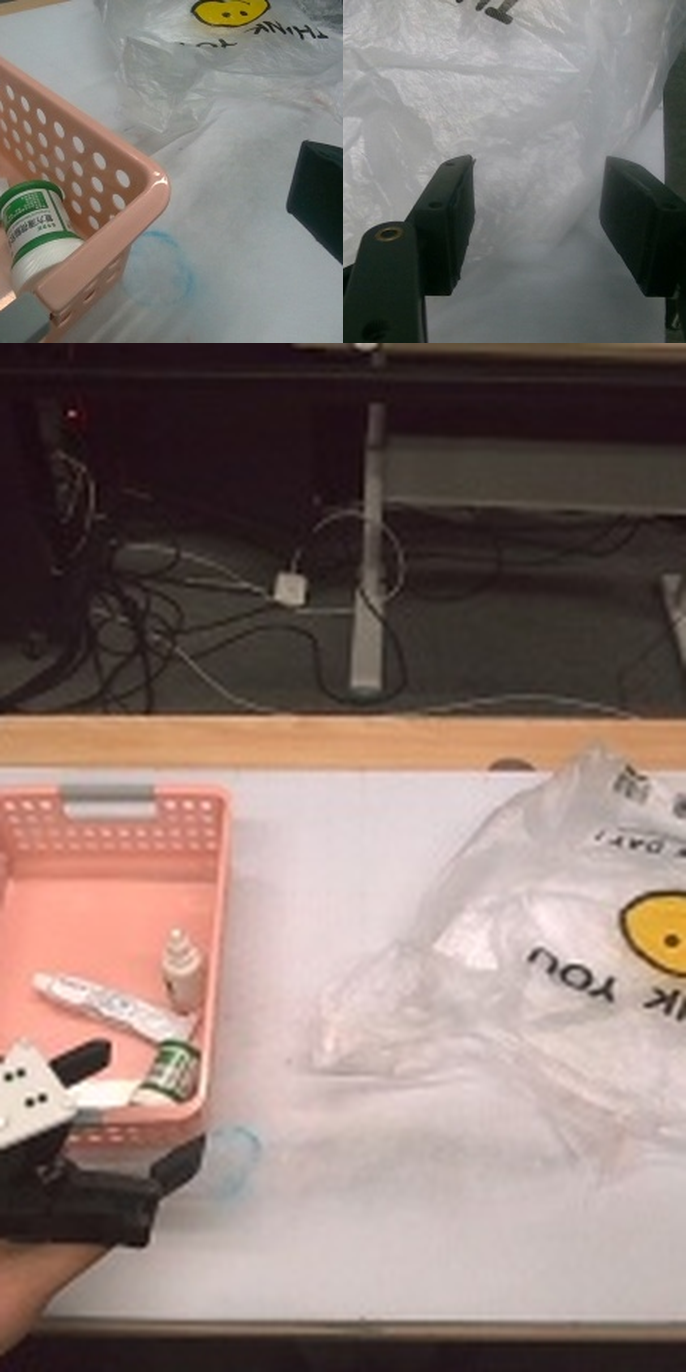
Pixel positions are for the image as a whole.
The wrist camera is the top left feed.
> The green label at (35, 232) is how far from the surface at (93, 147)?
5.0 cm.
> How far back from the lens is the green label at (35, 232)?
14.0 cm.
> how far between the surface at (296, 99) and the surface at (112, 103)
19.5 cm.
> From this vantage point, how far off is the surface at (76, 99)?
28.6 cm.
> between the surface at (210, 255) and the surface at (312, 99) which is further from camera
The surface at (312, 99).
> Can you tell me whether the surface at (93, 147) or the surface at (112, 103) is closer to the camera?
The surface at (93, 147).
